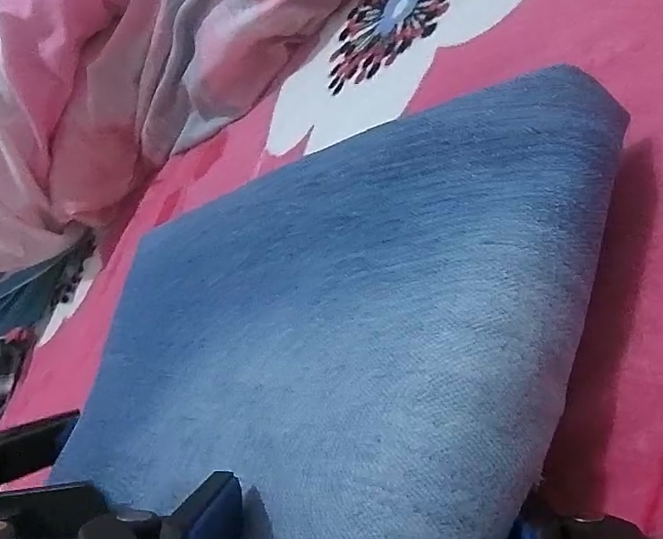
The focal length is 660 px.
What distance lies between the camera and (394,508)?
10.7cm

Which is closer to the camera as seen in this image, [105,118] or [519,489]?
[519,489]

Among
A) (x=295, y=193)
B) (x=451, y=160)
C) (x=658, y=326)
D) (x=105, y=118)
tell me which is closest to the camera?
(x=658, y=326)

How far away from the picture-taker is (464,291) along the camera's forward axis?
13.4 cm

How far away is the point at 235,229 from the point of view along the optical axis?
0.735ft

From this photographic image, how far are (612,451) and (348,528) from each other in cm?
5.6

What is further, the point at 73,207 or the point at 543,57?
the point at 73,207

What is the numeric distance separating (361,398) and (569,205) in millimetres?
61

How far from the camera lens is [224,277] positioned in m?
0.220

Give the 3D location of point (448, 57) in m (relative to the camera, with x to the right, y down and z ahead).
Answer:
(0.052, -0.097, 0.292)

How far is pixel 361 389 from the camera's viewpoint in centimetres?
13.4

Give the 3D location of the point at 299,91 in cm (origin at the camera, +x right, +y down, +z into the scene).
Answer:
(-2.3, -12.2, 45.0)

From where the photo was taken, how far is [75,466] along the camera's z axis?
24.2 cm

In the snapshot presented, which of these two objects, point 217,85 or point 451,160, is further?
point 217,85

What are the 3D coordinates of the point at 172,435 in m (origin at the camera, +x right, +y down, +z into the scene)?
(-0.047, 0.048, 0.188)

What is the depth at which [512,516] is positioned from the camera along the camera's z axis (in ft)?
0.335

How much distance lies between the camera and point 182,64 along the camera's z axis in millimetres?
534

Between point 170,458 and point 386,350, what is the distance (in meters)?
0.083

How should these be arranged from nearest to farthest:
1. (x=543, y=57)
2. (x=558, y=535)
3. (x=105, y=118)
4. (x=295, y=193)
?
(x=558, y=535) < (x=295, y=193) < (x=543, y=57) < (x=105, y=118)

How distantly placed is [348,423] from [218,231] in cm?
12.1

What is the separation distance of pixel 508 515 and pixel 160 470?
0.115 meters

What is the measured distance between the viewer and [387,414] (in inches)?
4.83

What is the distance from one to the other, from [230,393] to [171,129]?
474mm
